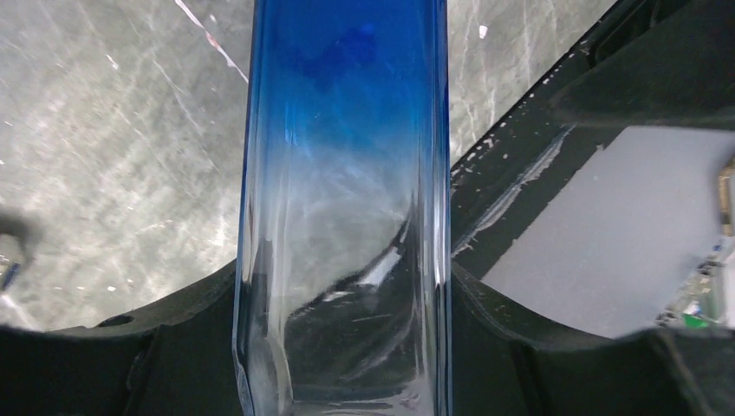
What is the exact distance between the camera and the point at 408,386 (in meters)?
0.099

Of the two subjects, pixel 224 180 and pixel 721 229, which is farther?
pixel 721 229

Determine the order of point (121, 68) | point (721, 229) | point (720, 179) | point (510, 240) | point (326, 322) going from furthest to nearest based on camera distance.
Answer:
point (721, 229) > point (720, 179) > point (510, 240) > point (121, 68) > point (326, 322)

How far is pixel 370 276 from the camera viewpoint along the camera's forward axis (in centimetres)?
10.0

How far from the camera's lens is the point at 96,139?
0.205 metres

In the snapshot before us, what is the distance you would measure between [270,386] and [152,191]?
0.173 metres

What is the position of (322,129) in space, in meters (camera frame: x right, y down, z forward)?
(-0.012, -0.022, 0.104)

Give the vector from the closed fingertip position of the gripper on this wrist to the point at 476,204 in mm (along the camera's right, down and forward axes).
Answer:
(108, -23, 198)

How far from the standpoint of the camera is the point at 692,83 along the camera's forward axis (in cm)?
14.2

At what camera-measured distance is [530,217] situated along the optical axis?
38.4cm

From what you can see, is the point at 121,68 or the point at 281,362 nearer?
the point at 281,362

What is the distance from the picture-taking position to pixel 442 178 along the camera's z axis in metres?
0.106

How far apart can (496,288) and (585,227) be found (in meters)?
0.143

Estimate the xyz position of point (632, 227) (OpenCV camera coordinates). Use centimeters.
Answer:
(35.0, 2.3, 48.8)

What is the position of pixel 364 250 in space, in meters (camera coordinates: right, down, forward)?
(-0.001, 0.011, 0.101)

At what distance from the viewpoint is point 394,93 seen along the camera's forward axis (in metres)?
0.107

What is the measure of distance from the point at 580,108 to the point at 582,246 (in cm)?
34.0

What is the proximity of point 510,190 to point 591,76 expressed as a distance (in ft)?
0.668

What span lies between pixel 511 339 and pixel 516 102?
321 mm

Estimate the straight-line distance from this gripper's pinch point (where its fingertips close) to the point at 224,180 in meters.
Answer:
0.132

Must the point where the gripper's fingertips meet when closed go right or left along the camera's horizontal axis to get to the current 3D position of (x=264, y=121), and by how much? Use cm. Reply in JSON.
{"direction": "left", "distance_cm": 2.2}

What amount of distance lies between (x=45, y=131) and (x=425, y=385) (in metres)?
0.225

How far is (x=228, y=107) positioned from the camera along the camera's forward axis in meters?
0.231

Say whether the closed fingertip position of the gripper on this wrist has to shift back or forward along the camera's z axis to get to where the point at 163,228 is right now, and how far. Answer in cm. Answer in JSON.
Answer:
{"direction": "forward", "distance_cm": 8.5}

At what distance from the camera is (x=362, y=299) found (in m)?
0.100

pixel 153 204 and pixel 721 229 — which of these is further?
pixel 721 229

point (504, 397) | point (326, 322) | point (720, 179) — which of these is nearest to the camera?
point (504, 397)
